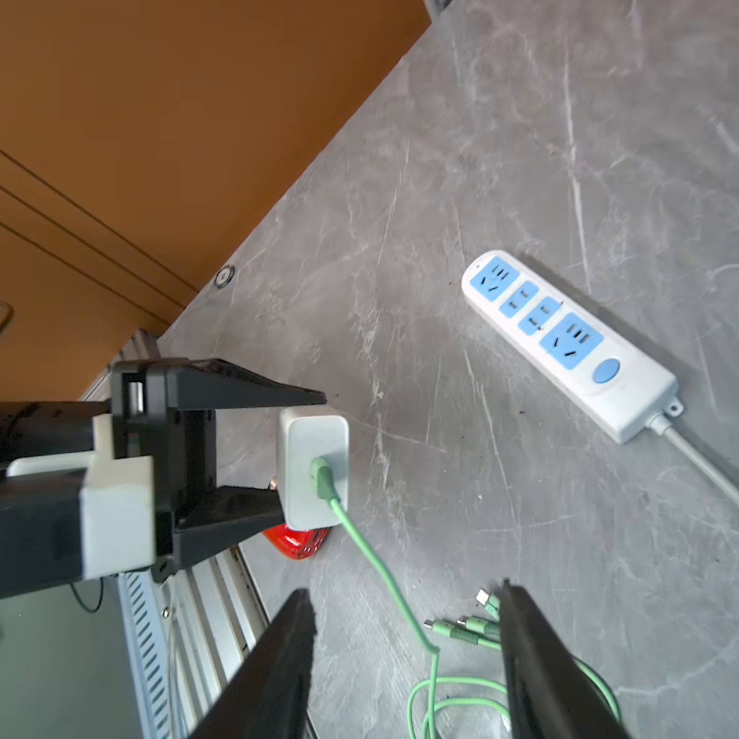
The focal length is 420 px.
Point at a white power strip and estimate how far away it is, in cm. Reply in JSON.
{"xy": [595, 366], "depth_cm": 29.7}
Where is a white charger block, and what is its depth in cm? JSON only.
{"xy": [314, 431], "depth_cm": 21.1}
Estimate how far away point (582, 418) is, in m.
0.31
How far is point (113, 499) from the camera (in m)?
0.14
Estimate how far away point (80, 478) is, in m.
0.15
